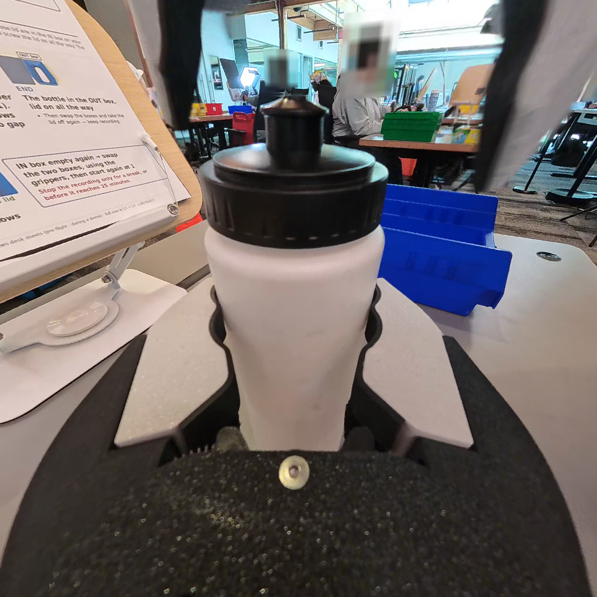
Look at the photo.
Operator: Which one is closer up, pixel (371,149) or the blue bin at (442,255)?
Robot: blue bin at (442,255)
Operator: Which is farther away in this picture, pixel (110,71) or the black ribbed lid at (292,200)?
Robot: pixel (110,71)
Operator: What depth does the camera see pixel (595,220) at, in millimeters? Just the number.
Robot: 2340
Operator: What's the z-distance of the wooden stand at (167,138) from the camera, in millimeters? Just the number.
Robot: 306
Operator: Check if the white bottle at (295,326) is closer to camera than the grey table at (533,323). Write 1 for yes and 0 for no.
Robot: 1
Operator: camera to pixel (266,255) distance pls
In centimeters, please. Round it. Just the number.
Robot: 8
